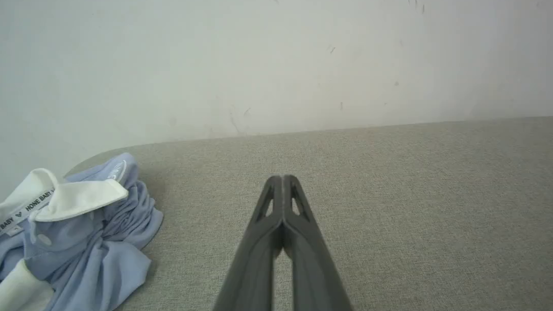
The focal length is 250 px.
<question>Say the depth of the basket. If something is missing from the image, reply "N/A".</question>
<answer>N/A</answer>
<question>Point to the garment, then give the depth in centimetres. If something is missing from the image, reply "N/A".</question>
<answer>(68, 245), 21.9 cm</answer>
